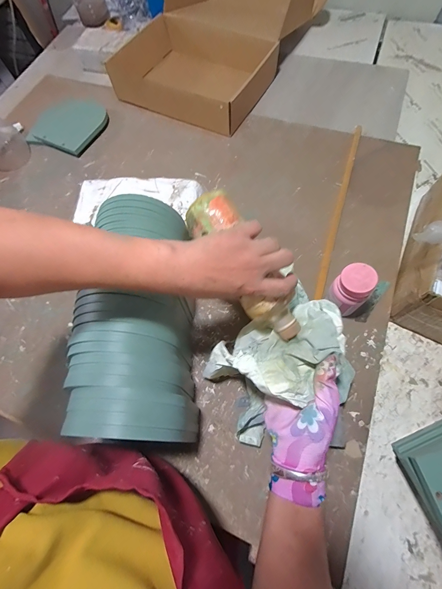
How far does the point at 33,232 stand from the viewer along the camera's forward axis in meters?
0.229

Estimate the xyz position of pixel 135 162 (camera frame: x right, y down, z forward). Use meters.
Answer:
(-0.208, -0.323, 0.670)

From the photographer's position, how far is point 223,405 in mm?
442

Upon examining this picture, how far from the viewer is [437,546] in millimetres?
368

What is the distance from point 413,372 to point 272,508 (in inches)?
12.91

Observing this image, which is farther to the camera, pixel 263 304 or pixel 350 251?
pixel 350 251

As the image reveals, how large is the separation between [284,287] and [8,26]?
2011mm

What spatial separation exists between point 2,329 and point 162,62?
86.1 cm

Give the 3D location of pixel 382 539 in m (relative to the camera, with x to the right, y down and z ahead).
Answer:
(0.221, 0.335, 0.375)

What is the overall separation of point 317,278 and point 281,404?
0.881 feet

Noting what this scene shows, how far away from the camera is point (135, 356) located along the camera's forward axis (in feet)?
1.035

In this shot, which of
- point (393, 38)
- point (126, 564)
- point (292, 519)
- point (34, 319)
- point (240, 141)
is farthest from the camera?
point (393, 38)

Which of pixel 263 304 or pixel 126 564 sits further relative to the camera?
pixel 263 304

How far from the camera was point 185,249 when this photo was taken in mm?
276

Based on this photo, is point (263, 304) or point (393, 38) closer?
point (263, 304)

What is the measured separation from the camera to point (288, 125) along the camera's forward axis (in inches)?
27.12

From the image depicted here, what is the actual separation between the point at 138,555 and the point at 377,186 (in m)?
0.711

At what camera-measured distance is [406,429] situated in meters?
0.428

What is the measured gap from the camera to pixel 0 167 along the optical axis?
2.349 ft

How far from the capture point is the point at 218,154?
665mm

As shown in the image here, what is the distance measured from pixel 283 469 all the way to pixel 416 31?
3.945 feet

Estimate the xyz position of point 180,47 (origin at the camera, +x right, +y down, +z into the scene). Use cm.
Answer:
(-12.0, -74.2, 82.2)

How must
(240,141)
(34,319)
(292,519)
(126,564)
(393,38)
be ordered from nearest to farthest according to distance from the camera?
(126,564) < (292,519) < (34,319) < (240,141) < (393,38)
